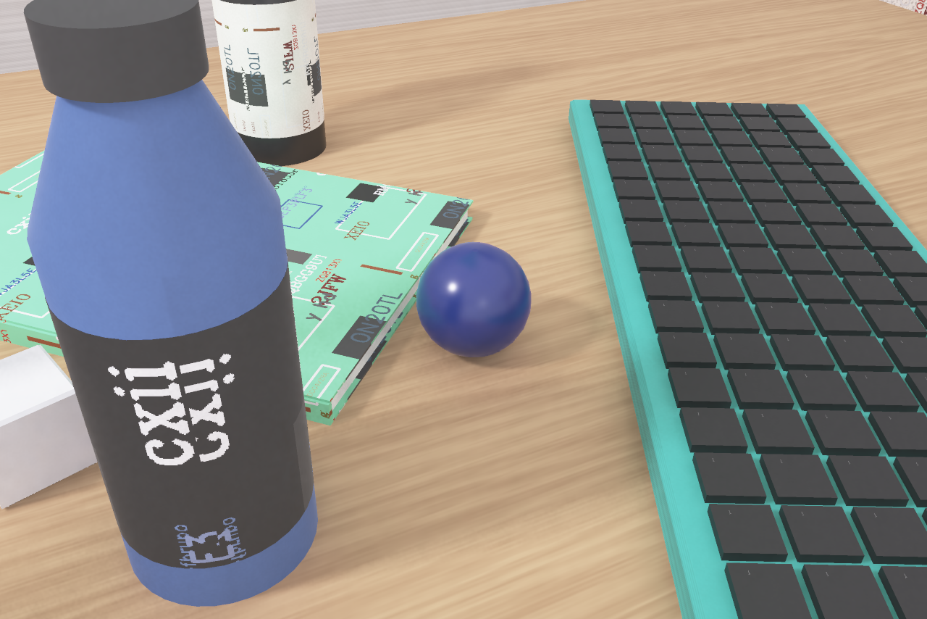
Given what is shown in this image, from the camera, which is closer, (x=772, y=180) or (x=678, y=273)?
(x=678, y=273)

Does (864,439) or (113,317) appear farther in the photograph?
(864,439)

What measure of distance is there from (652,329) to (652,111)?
191 millimetres

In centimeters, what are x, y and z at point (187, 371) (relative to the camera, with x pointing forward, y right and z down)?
(17.4, -5.6, 1.3)

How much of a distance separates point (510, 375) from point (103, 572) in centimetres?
13.9

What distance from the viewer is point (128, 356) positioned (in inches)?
6.68

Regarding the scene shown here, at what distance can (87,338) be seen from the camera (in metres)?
0.17

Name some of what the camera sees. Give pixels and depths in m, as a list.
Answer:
- keyboard (765, 355): 0.277 m

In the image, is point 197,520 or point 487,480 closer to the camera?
point 197,520

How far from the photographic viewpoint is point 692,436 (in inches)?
9.67

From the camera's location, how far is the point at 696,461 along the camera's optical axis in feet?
0.78

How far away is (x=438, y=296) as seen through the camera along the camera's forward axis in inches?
11.00

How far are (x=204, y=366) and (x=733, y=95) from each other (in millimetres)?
426

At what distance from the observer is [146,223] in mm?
158

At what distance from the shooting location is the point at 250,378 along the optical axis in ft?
0.60

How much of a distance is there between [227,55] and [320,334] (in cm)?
17.4

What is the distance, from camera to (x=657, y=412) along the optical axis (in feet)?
0.85

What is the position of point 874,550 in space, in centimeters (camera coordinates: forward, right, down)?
(21.3, 10.3, 6.0)
